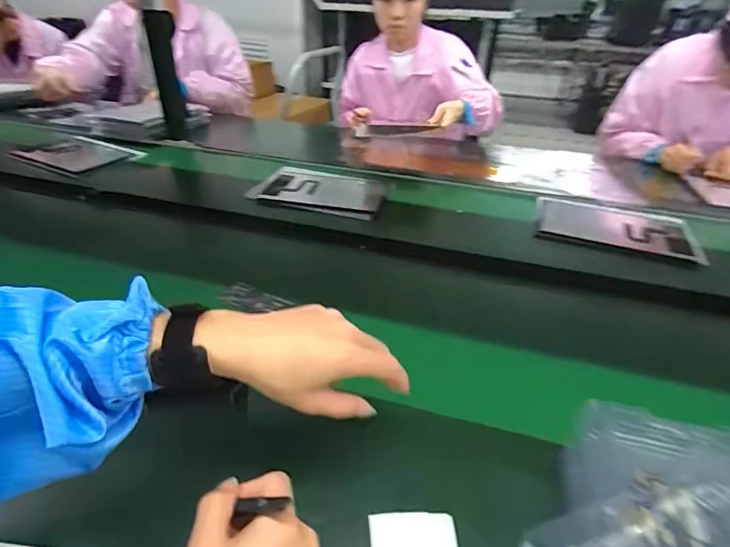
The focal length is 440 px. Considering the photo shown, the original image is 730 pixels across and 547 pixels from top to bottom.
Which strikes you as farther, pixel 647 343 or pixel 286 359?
pixel 647 343

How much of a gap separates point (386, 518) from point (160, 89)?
1.732m

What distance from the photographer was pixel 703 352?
67.8 cm

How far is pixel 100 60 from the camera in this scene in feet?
5.229

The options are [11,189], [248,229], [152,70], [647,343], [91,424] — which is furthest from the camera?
[152,70]

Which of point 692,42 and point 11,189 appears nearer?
point 11,189

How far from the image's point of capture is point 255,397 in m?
0.427

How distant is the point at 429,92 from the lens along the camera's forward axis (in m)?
1.359

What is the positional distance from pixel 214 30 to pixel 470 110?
96.3 cm

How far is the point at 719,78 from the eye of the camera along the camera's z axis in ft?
3.674

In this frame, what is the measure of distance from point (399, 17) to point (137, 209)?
0.893 meters

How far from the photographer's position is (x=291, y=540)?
10.73 inches

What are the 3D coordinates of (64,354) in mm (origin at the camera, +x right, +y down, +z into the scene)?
(-184, 50, 266)

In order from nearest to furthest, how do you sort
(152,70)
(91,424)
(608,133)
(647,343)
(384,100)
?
(91,424), (647,343), (608,133), (384,100), (152,70)

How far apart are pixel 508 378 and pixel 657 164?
40.15 inches

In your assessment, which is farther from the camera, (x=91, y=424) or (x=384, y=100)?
(x=384, y=100)

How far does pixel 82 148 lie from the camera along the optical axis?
1.158m

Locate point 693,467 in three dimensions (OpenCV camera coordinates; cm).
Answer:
(22.9, 13.5, 31.2)

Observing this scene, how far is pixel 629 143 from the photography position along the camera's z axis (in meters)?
1.271

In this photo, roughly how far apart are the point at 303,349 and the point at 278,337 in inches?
0.78

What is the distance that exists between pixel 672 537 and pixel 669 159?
1.085 meters

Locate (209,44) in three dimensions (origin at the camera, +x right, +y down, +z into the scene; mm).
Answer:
(-543, -798, 1526)

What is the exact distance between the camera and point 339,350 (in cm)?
30.9
